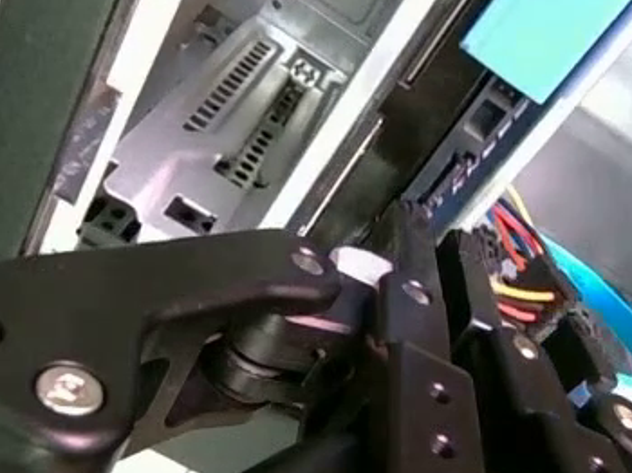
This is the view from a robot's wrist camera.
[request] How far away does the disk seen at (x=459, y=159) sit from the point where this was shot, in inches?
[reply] About 6.1 inches
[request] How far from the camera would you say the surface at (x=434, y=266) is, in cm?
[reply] About 13.7 centimetres
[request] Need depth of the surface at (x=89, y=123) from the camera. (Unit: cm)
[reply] About 15.1 centimetres
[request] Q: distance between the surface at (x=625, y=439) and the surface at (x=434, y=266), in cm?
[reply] About 4.8 centimetres
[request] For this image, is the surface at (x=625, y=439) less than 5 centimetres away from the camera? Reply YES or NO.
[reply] NO
